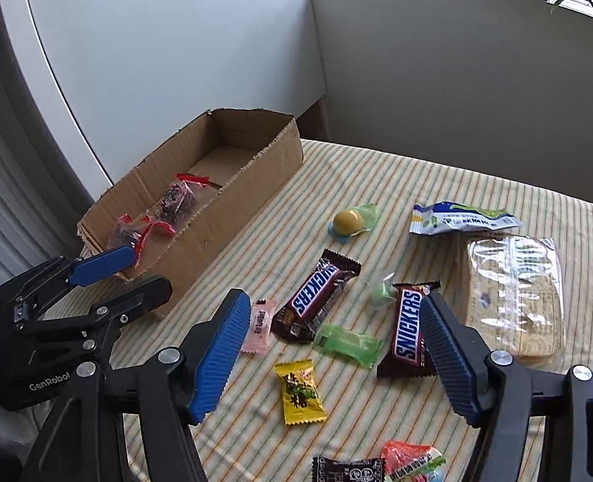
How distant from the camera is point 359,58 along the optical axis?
65.4cm

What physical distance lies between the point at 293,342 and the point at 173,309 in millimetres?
122

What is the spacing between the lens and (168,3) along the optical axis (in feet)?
1.092

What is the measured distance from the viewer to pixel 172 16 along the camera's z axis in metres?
0.349

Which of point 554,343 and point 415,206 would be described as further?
point 415,206

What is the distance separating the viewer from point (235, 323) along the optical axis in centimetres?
10.4

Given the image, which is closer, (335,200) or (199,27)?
(335,200)

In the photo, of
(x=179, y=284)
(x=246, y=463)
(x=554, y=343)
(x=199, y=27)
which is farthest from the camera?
(x=199, y=27)

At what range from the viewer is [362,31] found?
1.947 feet

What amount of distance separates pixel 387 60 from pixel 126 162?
0.613m

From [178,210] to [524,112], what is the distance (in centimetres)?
72.5

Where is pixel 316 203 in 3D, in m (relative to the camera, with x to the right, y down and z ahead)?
(0.021, -0.040, 0.319)

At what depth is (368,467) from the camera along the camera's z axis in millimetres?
145

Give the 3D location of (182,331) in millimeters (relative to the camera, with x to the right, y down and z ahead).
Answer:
(-103, 81, 253)

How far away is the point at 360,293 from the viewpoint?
244mm

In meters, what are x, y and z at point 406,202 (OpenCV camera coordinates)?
(0.111, -0.038, 0.293)

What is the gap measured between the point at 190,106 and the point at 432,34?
1.738 feet

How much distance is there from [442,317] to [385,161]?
0.280m

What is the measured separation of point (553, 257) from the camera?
17.1 centimetres

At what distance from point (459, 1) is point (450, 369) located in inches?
27.20

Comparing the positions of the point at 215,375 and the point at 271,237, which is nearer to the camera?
the point at 215,375

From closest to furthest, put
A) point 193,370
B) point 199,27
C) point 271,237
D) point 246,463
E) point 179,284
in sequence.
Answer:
point 193,370 < point 246,463 < point 179,284 < point 271,237 < point 199,27

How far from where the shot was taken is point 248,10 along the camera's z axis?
1.512 ft
